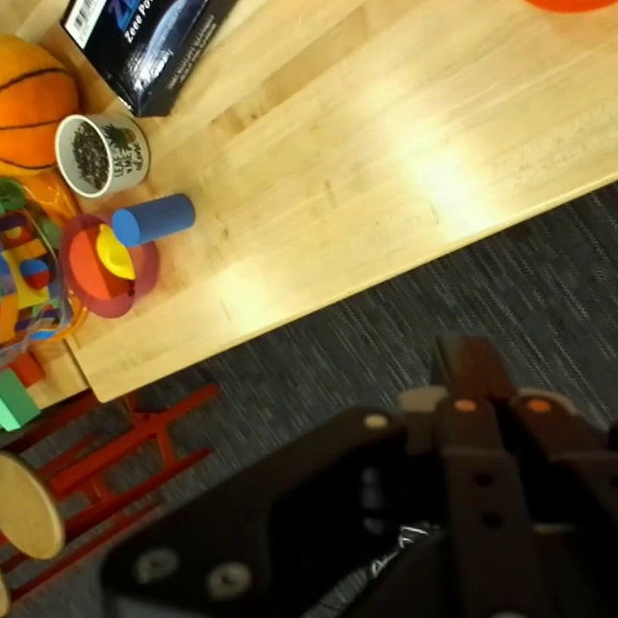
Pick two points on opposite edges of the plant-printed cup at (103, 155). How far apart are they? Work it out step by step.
Real size: about 9.9 cm
Endpoints: (55, 158), (150, 153)
Size in pixels = sqrt((150 - 55)^2 + (158 - 153)^2) = 95 px
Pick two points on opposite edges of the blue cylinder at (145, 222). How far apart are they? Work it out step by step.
Real size: about 8.4 cm
Endpoints: (113, 231), (194, 210)
Size in pixels = sqrt((194 - 113)^2 + (231 - 210)^2) = 84 px
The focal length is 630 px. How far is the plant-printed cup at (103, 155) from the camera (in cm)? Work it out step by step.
Depth = focal length * real size / size in pixels = 630 * 9.9 / 95 = 65.7 cm
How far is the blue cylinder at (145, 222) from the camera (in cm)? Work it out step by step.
Depth = focal length * real size / size in pixels = 630 * 8.4 / 84 = 63.0 cm
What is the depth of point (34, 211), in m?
0.722
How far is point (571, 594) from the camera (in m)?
0.082
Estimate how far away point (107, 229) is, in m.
0.680
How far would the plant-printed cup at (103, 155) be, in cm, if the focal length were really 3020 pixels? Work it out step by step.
Depth = focal length * real size / size in pixels = 3020 * 9.9 / 95 = 314.7 cm
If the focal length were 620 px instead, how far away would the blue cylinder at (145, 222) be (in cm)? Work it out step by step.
Depth = focal length * real size / size in pixels = 620 * 8.4 / 84 = 62.0 cm
